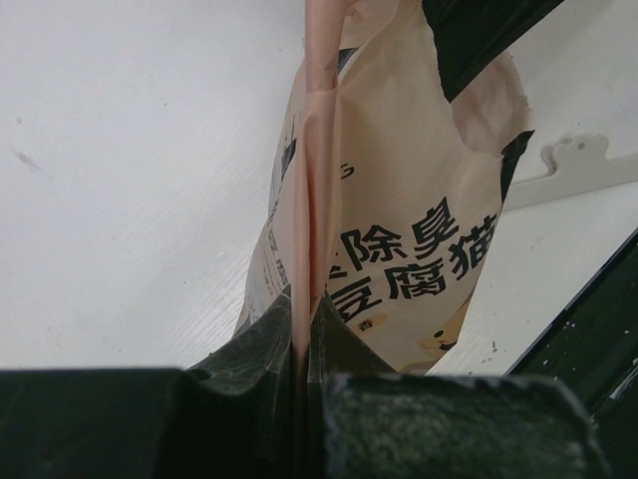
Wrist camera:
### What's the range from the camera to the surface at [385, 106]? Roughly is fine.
14 cm

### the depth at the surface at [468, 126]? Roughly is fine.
17 cm

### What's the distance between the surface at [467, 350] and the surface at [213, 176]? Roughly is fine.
26 cm

